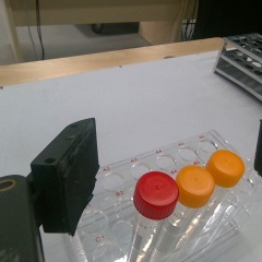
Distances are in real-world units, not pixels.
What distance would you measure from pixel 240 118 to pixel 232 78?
106 mm

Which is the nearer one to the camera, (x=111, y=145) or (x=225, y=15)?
(x=111, y=145)

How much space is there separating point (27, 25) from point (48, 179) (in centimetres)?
155.3

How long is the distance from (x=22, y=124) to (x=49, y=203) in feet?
0.88

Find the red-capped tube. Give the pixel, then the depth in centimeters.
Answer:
(155, 195), 10.7 centimeters

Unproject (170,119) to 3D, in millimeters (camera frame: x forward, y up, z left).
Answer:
(350, 17, -60)

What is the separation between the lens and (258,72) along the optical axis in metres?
0.40

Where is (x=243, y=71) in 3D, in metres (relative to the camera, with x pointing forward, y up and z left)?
(0.408, 0.107, -0.203)

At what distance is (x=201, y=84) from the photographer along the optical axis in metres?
0.43

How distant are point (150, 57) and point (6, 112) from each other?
0.33 metres

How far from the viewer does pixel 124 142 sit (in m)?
0.31

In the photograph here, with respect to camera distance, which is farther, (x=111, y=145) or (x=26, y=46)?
(x=26, y=46)

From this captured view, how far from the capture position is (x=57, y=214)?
0.07m

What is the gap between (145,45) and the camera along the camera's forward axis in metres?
2.17

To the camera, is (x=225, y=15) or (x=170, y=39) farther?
(x=170, y=39)

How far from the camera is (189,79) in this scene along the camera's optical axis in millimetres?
442

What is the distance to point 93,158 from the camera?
92 millimetres

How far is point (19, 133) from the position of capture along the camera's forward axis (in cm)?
30.2
